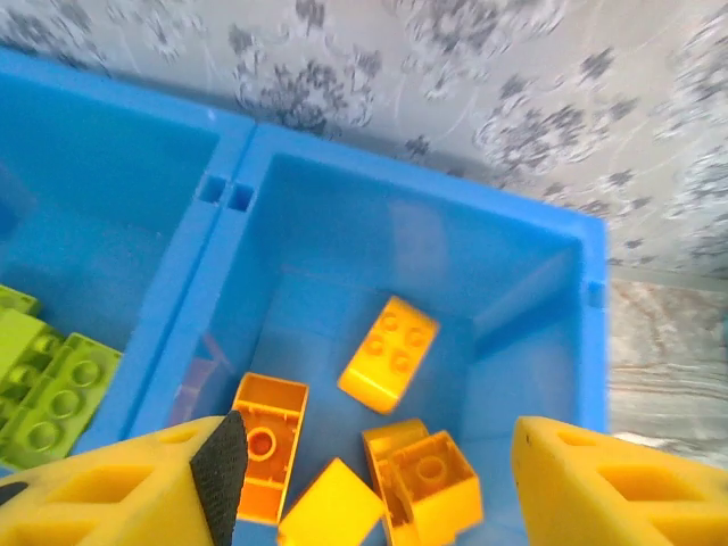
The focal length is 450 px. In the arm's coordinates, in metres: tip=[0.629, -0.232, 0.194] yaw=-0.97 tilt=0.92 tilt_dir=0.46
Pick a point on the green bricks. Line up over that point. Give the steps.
Green bricks: pixel (46, 387)
Spot straight below the gripper: (324, 470)
Offset right in the picture ≈ -0.136 m
Offset up in the picture ≈ 0.036 m
Picture right, in the arm's axes = (cos(yaw), sin(yaw)) = (cos(-0.97), sin(-0.97)) = (0.565, -0.825)
Picture up, in the arm's axes = (-sin(yaw), cos(yaw)) = (0.825, 0.565)
Move = offset right * picture right + offset up * picture up = -0.136 * (0.565, -0.825) + 0.036 * (0.825, 0.565) = (-0.047, 0.133) m
Goal = tip + move = (0.629, -0.232) + (-0.047, 0.133) = (0.582, -0.099) m
Length of the move = sqrt((-0.047)^2 + 0.133^2) = 0.141 m
Lined up before the move (within 0.02 m)? 0.141 >= 0.02, so no
